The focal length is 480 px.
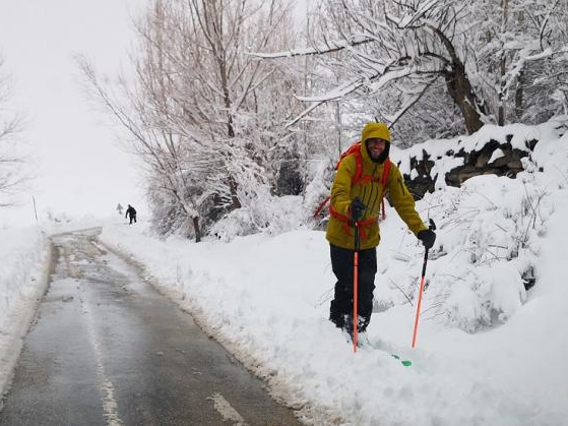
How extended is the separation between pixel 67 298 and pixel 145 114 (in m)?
7.71

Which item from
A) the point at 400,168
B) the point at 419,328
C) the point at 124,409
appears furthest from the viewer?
the point at 400,168

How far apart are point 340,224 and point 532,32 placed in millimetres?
6706

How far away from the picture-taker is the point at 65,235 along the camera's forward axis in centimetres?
2768

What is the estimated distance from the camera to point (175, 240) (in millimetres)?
18359

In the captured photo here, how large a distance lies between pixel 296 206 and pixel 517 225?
27.7 ft

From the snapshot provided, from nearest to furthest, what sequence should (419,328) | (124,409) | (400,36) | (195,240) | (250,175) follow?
1. (124,409)
2. (419,328)
3. (400,36)
4. (250,175)
5. (195,240)

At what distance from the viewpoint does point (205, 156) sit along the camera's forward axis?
14981 mm

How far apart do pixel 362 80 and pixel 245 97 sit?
594 cm

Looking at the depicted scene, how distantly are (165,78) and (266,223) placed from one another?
589 cm

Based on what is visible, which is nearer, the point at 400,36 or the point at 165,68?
the point at 400,36

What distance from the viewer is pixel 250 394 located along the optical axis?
14.4 ft

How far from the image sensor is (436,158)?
32.2 ft

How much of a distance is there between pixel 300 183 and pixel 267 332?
10.5 metres

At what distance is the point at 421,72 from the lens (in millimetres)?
9321

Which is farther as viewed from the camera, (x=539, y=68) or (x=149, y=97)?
(x=149, y=97)

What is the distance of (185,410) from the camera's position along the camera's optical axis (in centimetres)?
402

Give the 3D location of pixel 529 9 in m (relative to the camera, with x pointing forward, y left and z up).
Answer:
(8.65, -4.26, 3.54)

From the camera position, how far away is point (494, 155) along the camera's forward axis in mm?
8567

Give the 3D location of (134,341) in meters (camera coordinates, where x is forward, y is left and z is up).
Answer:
(6.09, 1.95, -1.67)

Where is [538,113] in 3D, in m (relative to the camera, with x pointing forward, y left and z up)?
(9.60, -4.88, 1.92)

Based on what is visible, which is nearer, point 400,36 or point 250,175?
point 400,36

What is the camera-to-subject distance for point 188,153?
51.3ft
